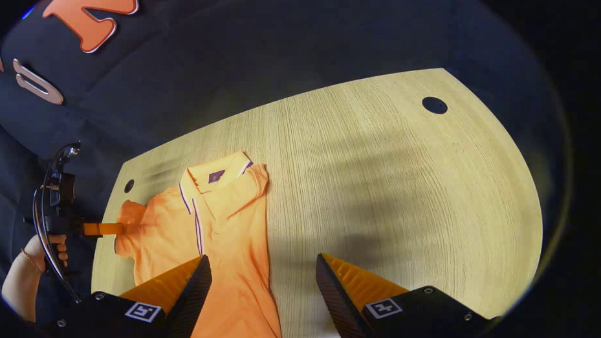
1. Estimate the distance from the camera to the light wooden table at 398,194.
0.268 meters
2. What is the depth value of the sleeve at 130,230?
0.356 meters
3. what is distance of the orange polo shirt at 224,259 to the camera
0.269 meters
